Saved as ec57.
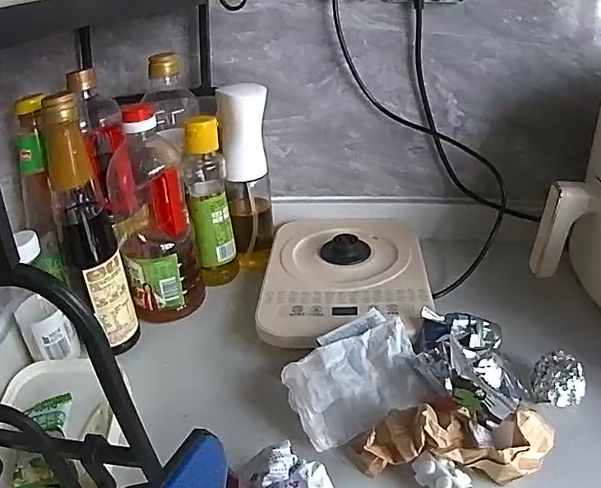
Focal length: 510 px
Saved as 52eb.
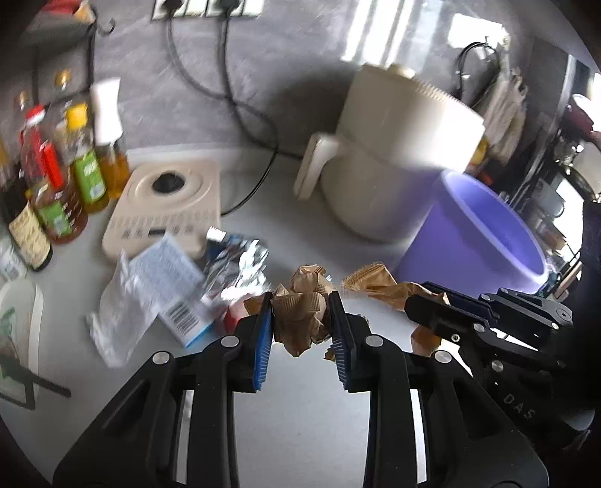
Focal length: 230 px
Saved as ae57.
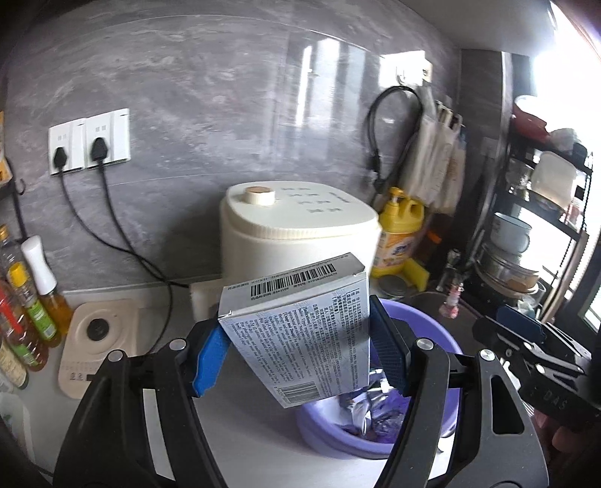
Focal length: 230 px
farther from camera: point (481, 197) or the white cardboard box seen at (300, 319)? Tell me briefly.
Point (481, 197) is the more distant one.
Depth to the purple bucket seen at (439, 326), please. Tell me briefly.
Looks like 231 mm.
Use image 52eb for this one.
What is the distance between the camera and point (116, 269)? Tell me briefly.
Approximately 179 mm.
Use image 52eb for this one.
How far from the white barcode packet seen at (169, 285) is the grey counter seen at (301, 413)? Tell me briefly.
Just about 179 mm.
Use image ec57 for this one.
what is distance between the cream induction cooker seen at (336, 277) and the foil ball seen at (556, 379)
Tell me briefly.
Roughly 248 mm in a straight line.
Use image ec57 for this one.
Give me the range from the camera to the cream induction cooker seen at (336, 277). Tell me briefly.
Estimated at 526 mm.
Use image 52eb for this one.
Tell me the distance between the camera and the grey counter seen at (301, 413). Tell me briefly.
Estimated at 175 mm.
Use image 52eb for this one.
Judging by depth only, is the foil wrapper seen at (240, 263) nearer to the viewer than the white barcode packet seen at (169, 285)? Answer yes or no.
no
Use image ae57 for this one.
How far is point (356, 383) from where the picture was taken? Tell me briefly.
The camera is 119 mm from point (356, 383).
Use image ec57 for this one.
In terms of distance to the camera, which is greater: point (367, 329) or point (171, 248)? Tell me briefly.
My answer is point (171, 248).
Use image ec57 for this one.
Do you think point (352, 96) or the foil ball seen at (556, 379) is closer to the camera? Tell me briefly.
That's the foil ball seen at (556, 379).
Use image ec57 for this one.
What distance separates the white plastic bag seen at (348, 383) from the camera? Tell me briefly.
370 mm from the camera.
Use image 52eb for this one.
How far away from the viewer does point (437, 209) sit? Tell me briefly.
Estimated at 225 mm.
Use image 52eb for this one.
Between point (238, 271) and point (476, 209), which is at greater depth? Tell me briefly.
My answer is point (476, 209).
